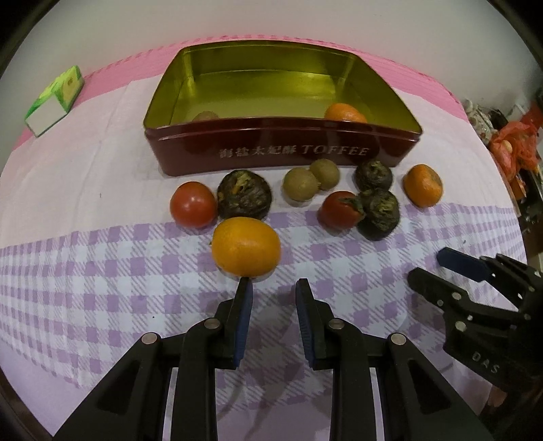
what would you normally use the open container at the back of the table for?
storing or holding things

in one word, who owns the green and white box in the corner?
unknown

How far away does the dark red toffee tin seen at (272, 153) sit from the point where this was shot?
Looks like 14.9 centimeters.

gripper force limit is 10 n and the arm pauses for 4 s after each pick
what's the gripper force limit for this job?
10 n

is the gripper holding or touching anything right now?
it doesn't look like it's gripping anything, its two black fingers look open.

Need depth of the yellow-orange fruit seen at (246, 246) from the camera.
Roughly 10.9 centimeters from the viewpoint.

distance from camera to the point at (124, 240)?
Maybe 13.0 centimeters.

